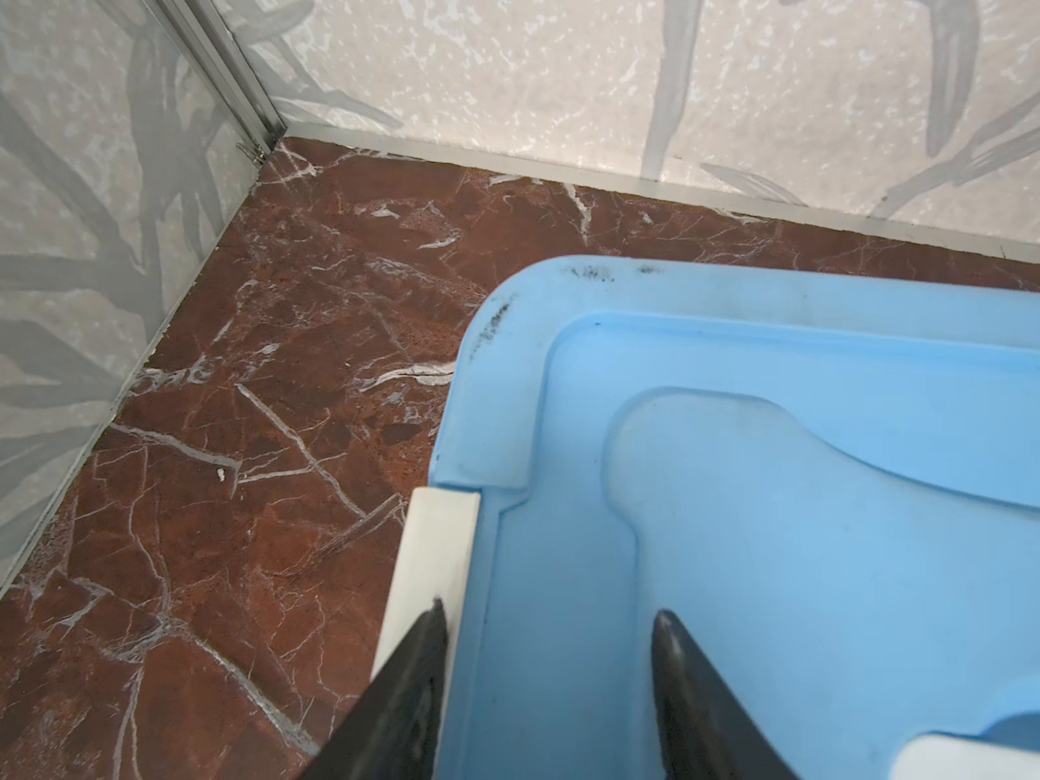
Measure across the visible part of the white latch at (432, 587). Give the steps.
Real span ≈ 1.6 cm
Endpoints: (392, 578), (464, 594)
Span in the image = √((464 - 392)² + (594 - 578)²) = 74 px
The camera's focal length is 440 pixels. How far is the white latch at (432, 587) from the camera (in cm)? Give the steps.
Distance = focal length · real span / span in the image = 440 · 1.6 / 74 = 9.5 cm
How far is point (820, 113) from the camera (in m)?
0.33
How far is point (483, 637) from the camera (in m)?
0.10
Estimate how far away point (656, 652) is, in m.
0.09
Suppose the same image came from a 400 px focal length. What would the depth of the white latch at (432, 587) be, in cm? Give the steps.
Distance = focal length · real span / span in the image = 400 · 1.6 / 74 = 8.6 cm
